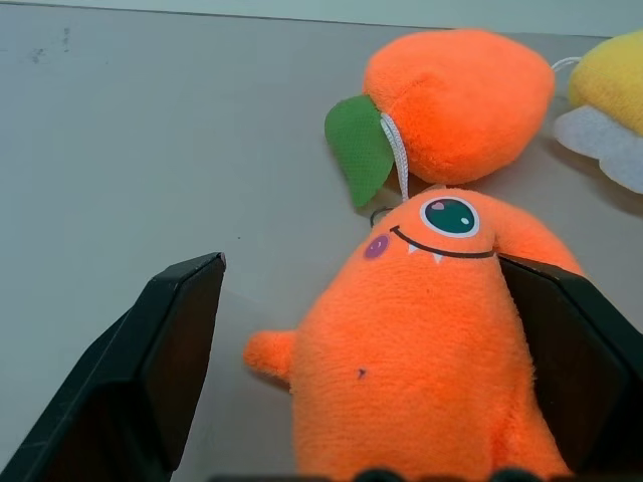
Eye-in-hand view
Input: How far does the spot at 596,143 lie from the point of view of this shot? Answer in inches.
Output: 6.1 inches
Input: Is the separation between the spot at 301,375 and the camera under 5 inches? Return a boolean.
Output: True
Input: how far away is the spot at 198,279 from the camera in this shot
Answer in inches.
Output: 3.2 inches
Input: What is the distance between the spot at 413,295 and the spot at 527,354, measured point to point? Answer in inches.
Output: 1.1 inches
